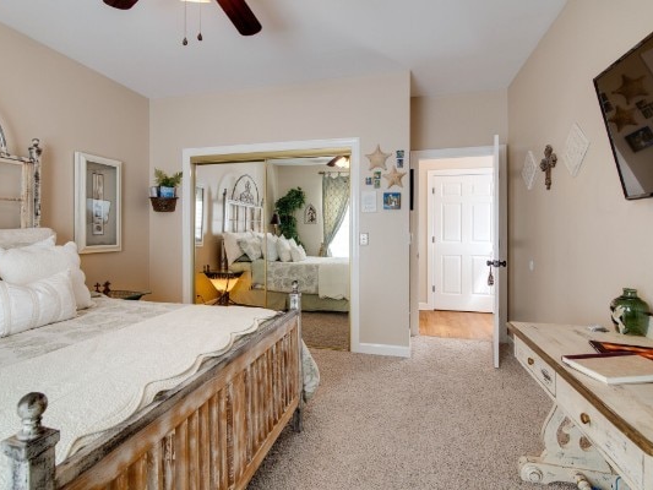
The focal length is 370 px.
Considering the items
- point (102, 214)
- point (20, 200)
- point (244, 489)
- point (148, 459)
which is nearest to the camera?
point (148, 459)

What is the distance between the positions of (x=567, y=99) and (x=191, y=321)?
267cm

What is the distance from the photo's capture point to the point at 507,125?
393cm

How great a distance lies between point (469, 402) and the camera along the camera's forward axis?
2554 millimetres

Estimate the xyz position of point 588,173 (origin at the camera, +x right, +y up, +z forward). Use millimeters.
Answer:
(1521, 416, 2174)

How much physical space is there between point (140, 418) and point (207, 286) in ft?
10.8

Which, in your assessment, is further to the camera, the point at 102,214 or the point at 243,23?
the point at 102,214

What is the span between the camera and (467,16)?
2.61m

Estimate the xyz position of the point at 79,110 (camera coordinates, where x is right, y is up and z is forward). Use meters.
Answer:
(-2.18, 1.18, 3.17)

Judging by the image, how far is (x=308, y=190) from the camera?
3.85 m

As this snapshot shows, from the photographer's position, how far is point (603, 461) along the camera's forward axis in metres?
1.73

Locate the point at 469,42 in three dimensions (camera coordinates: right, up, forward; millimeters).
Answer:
(1141, 1620, 2963)

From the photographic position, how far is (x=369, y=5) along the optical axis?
2472 mm

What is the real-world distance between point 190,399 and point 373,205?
2692 mm

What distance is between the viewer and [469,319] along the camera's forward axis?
5.10m

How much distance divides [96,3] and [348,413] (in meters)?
3.19

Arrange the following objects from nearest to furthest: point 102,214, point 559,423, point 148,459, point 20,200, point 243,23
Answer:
point 148,459 → point 559,423 → point 243,23 → point 20,200 → point 102,214

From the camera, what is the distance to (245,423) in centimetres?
151

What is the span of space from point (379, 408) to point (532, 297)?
5.92 feet

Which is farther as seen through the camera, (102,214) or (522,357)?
(102,214)

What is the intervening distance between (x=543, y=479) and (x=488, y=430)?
0.48 metres

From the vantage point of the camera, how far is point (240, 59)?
10.5 feet

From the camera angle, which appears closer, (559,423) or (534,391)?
(559,423)
